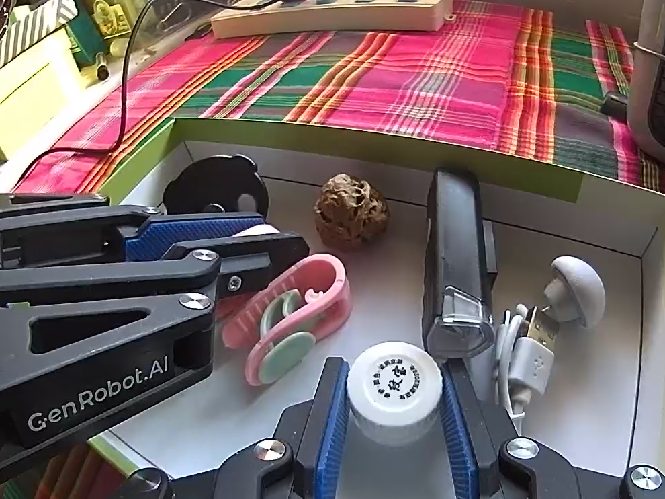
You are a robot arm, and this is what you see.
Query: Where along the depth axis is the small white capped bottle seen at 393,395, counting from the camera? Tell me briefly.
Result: About 110 mm from the camera.
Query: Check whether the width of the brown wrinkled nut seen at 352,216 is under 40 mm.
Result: Yes
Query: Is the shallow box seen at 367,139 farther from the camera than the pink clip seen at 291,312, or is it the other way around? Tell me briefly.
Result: The shallow box, I'd say.
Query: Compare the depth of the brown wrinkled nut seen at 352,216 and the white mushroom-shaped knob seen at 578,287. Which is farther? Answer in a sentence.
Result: That's the brown wrinkled nut.
